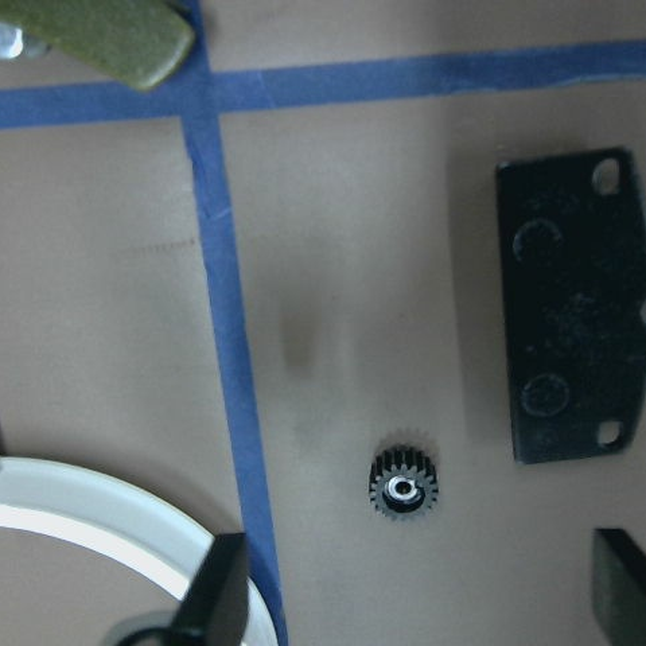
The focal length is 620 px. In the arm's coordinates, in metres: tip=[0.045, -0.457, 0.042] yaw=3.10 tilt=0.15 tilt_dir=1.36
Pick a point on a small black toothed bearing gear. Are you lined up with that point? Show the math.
Small black toothed bearing gear: pixel (405, 487)
Where the gripper would land: (411, 481)
Gap right in the picture: about -0.002 m
Gap up in the picture: about -0.004 m
Picture right, in the arm's axes = (cos(yaw), sin(yaw)) = (cos(3.10), sin(3.10)) = (-0.999, 0.042)
Picture up, in the arm's axes = (-sin(yaw), cos(yaw)) = (-0.042, -0.999)
Move = gap right * picture right + gap up * picture up = -0.002 * (-0.999, 0.042) + (-0.004) * (-0.042, -0.999) = (0.002, 0.004) m
New position = tip + move = (0.045, -0.457) + (0.002, 0.004) = (0.047, -0.453) m
Distance to move = sqrt(0.002^2 + 0.004^2) = 0.004 m
Lined up (within 0.02 m)? 0.004 < 0.02, so yes
